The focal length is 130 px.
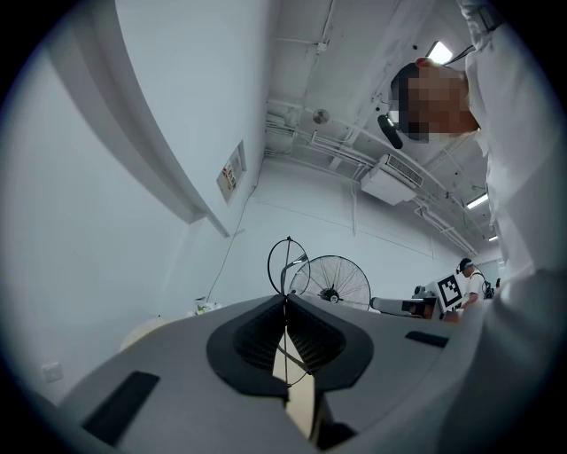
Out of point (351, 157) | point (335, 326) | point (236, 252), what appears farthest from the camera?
point (351, 157)

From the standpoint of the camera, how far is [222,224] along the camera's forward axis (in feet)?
4.330

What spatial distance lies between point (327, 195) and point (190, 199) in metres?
2.028

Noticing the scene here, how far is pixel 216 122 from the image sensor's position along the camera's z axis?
2.224 ft

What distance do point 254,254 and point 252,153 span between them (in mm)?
1334

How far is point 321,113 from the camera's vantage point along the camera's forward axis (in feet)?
4.195

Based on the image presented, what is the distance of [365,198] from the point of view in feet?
7.767

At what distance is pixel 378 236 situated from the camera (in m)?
2.112

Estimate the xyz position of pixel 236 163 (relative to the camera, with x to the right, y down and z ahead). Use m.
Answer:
(-0.511, -0.697, 1.313)

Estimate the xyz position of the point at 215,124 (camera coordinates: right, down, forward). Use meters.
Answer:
(-0.435, -0.665, 0.676)

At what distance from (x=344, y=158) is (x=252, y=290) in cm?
247.0

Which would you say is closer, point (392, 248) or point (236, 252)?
point (236, 252)

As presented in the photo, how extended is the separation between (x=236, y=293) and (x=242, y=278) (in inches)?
7.45

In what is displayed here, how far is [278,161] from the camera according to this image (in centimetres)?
230.0

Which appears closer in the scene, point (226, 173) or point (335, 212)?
point (226, 173)

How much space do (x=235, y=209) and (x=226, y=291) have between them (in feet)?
3.351

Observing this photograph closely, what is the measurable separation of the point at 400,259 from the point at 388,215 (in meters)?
0.889

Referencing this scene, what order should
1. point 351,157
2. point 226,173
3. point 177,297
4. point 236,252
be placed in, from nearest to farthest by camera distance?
point 177,297, point 226,173, point 236,252, point 351,157

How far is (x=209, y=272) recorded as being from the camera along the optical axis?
137.7 cm

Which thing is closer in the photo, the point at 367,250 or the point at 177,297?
the point at 177,297

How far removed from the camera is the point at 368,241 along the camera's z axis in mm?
2047

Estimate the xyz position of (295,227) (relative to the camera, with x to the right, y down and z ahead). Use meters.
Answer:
(0.173, -0.012, 1.944)

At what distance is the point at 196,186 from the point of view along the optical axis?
726 millimetres
